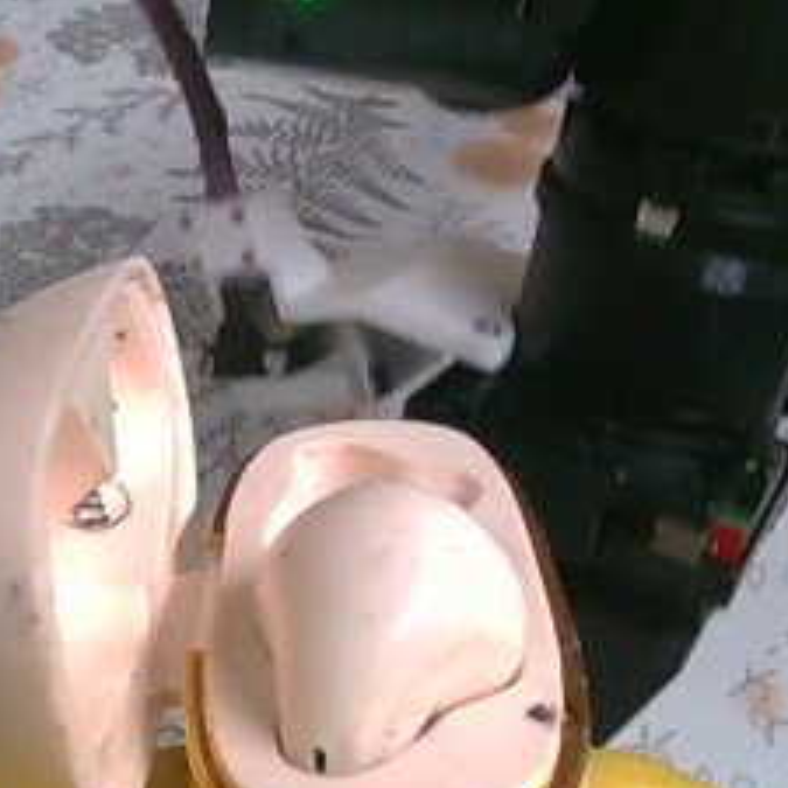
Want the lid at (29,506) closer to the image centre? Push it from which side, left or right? left
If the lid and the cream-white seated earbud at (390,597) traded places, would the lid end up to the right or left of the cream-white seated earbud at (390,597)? right
